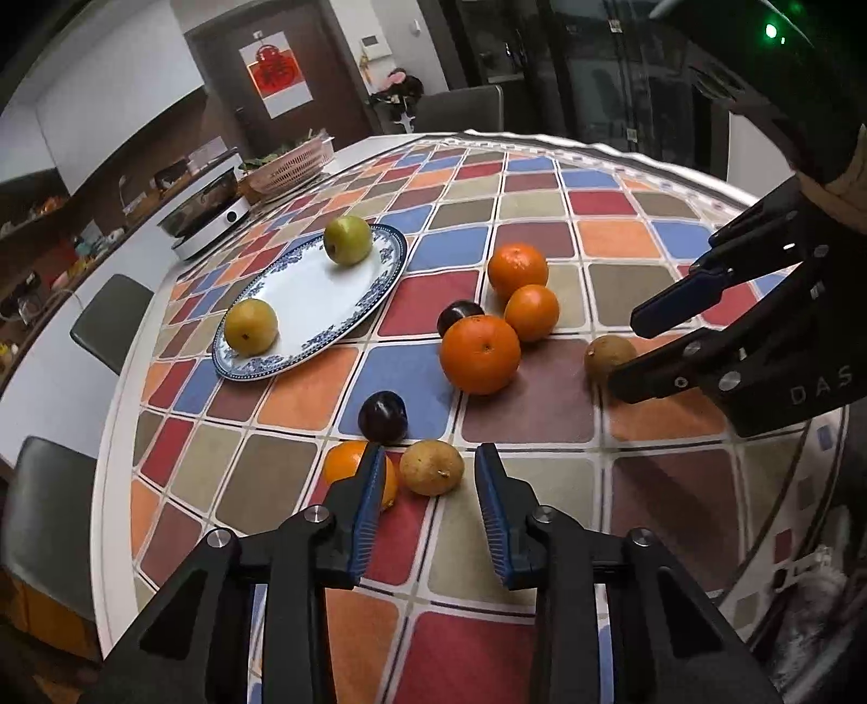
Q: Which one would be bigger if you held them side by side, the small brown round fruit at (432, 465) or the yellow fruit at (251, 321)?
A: yellow fruit
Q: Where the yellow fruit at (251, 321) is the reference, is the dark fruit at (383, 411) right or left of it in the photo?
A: right
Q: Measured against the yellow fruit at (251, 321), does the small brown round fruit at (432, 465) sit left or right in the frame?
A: right
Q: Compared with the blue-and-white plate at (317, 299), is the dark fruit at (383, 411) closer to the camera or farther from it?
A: closer
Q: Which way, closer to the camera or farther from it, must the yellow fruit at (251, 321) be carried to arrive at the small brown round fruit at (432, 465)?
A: closer
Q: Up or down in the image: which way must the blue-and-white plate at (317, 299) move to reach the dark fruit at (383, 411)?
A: down
